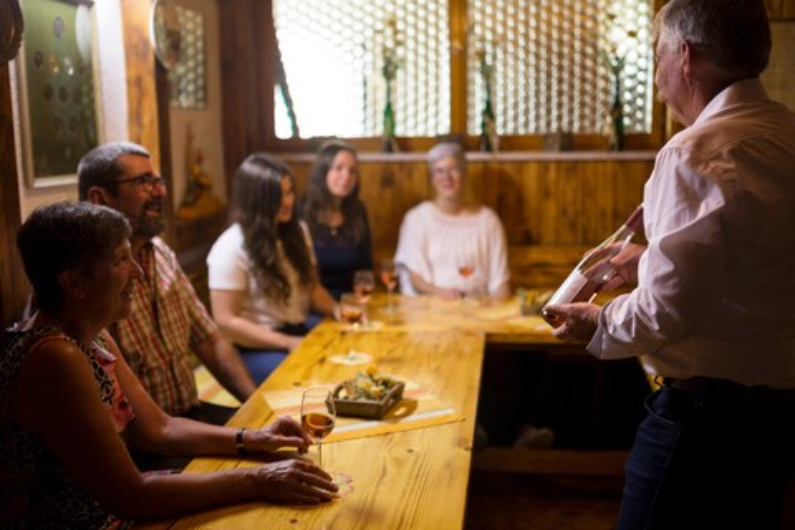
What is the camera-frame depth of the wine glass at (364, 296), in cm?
300.0
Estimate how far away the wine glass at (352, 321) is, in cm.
259.2
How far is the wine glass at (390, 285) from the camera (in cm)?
326.1
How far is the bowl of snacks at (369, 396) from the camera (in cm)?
200.4
